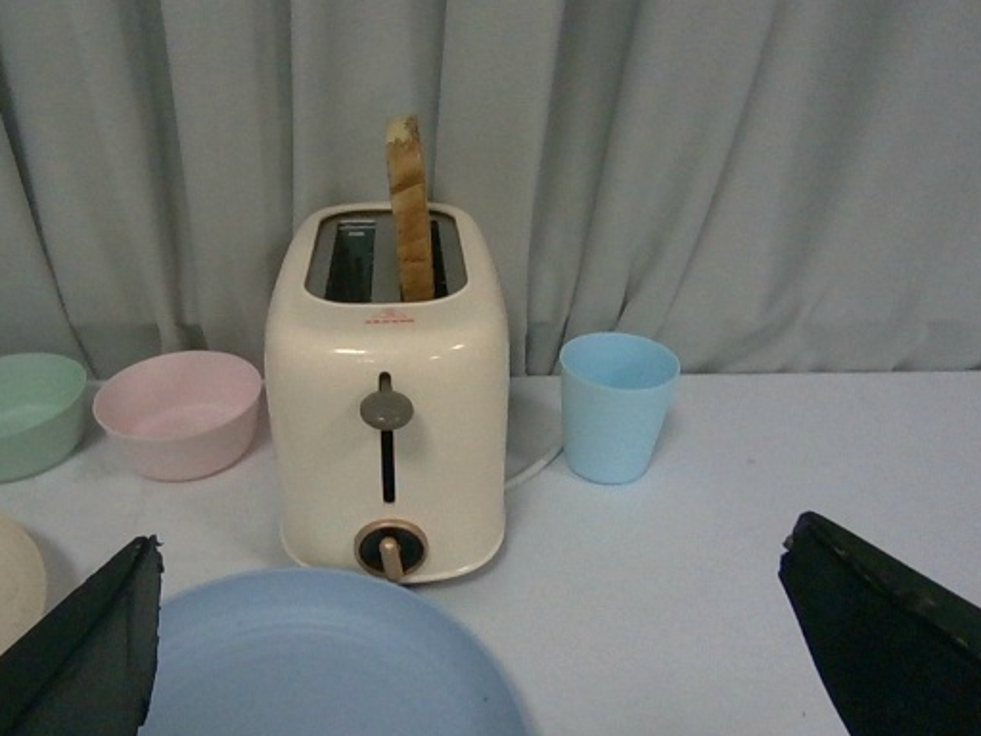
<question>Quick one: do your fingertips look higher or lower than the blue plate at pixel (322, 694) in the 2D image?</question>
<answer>The fingertips are higher in the 2D image.</answer>
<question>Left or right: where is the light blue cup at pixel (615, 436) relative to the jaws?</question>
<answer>Easy: right.</answer>
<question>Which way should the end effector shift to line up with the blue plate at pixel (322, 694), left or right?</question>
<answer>Left, no doubt.</answer>
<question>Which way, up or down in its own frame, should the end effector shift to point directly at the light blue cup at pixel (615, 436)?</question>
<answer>The gripper should go down.</answer>
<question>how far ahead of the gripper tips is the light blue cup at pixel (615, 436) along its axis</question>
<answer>Close to 12.7 in.</answer>
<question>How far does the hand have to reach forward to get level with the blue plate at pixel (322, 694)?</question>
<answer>6.5 in ahead.</answer>
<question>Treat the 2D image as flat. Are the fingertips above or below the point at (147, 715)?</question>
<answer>The fingertips appear above the point at (147, 715) in the 2D image.</answer>
